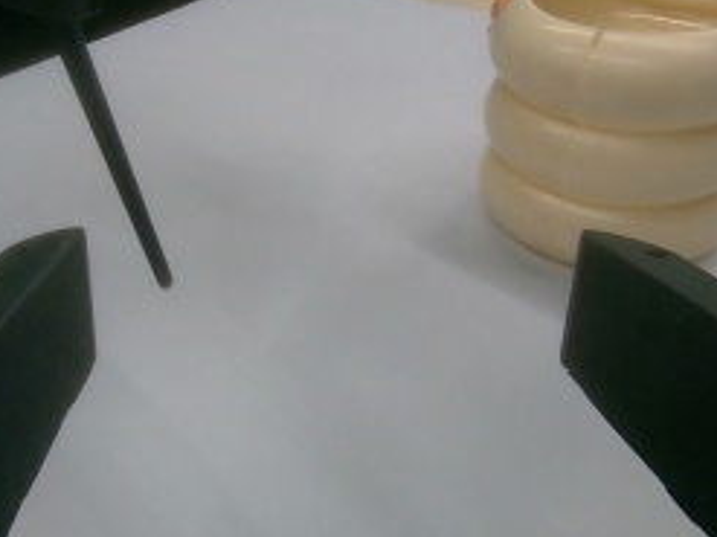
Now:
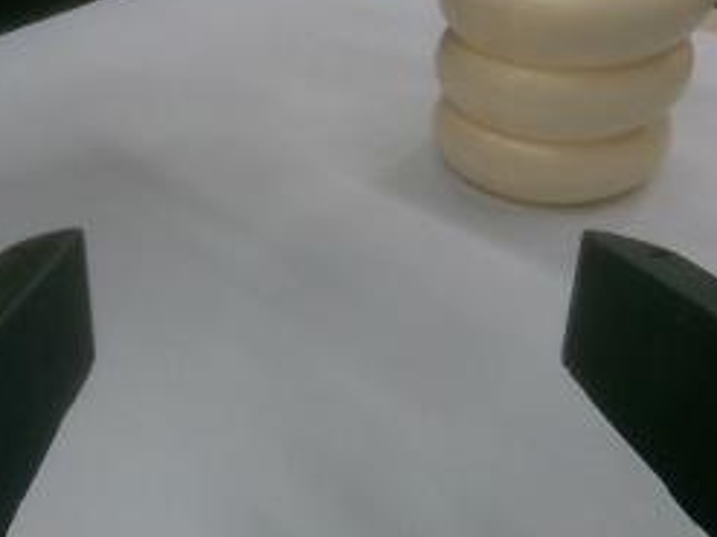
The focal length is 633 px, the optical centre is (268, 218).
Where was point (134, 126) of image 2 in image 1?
[162, 172]
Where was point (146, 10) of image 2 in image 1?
[170, 42]
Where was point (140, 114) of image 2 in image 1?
[168, 159]
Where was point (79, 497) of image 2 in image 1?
out of view
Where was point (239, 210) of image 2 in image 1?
[275, 271]
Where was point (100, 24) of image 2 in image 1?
[123, 58]
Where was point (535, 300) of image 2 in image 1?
hidden
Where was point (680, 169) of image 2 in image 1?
out of view
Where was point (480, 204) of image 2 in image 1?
[534, 268]
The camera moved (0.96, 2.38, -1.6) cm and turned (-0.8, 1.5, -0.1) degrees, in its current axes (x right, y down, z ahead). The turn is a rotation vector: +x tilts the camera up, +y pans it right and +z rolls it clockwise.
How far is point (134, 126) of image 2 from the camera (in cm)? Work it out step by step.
In image 1: (162, 172)
Lens distortion: small
Without the rotation = (162, 172) rotated by (0.8, -1.5, 0.1) degrees = (145, 163)
Parallax in y = 163 - 126 = 37 px
Pixels from centre = 163 - 218 = -55 px
Depth = (focal length · move down - pixels from centre · move ahead) / parallax = (633 · 2.38 - (-55) · (-1.6)) / 37 = (1506.54 - 88) / 37 = 1418.54 / 37 = 38.3 cm
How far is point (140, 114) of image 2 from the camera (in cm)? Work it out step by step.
In image 1: (168, 159)
Lens distortion: small
Without the rotation = (168, 159) rotated by (0.8, -1.5, 0.1) degrees = (151, 150)
Parallax in y = 150 - 114 = 36 px
Pixels from centre = 150 - 218 = -68 px
Depth = (focal length · move down - pixels from centre · move ahead) / parallax = (633 · 2.38 - (-68) · (-1.6)) / 36 = (1506.54 - 108.8) / 36 = 1397.74 / 36 = 38.8 cm
